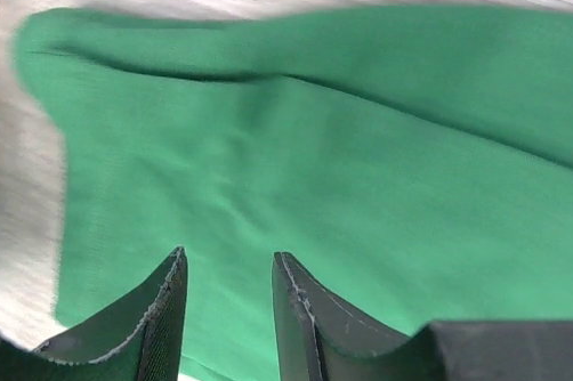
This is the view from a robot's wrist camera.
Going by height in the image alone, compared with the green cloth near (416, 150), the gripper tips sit lower.
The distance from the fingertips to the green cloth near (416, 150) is 77 mm.
